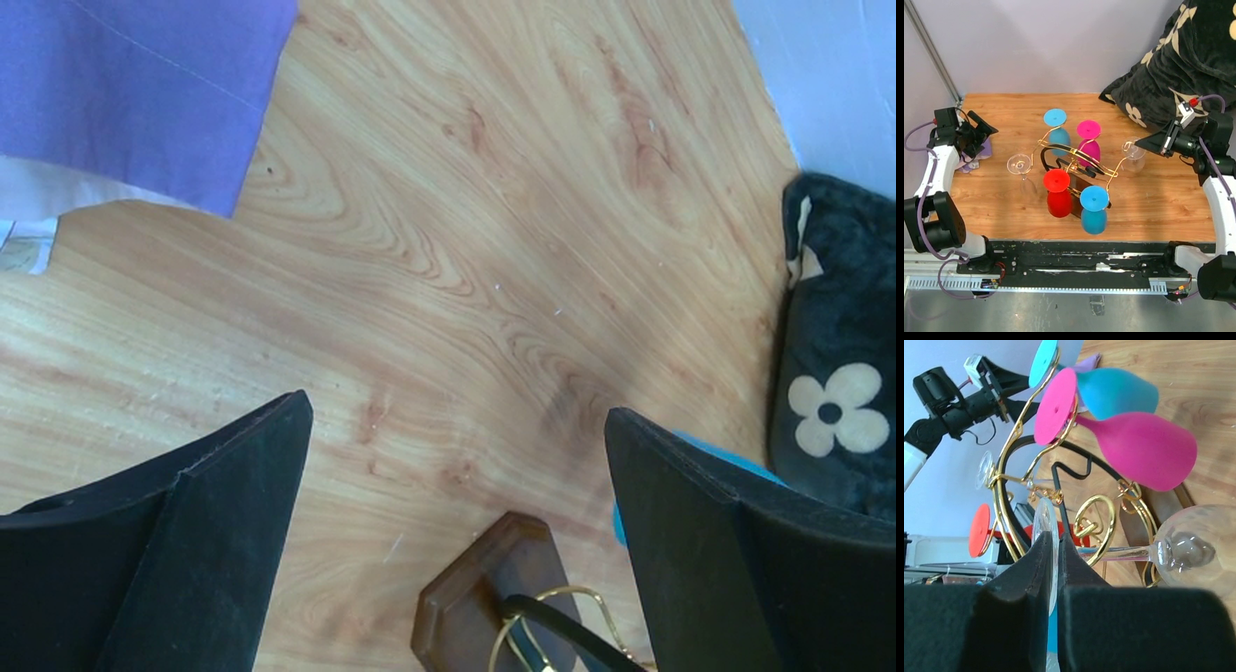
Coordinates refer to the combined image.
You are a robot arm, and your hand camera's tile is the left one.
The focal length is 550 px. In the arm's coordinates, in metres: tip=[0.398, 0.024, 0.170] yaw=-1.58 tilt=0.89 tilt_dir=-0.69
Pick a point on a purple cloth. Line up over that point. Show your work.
Purple cloth: pixel (140, 84)
Spot straight below the gripper: (265, 318)
Offset right in the image ≈ -0.051 m
Offset up in the image ≈ 0.095 m
Image right, in the arm's axes = (cos(yaw), sin(yaw)) = (cos(-1.58), sin(-1.58)) = (-0.009, -1.000)
Image up, in the arm's axes = (-sin(yaw), cos(yaw)) = (1.000, -0.009)
Move = offset right × image right + offset up × image up = -0.051 × (-0.009, -1.000) + 0.095 × (1.000, -0.009) = (0.095, 0.050) m
Target = tip + move = (0.398, 0.024) + (0.095, 0.050) = (0.493, 0.074) m
Distance to move = √(0.095² + 0.050²) = 0.107 m
Lined up before the move (within 0.02 m)? 0.107 ≥ 0.02, so no
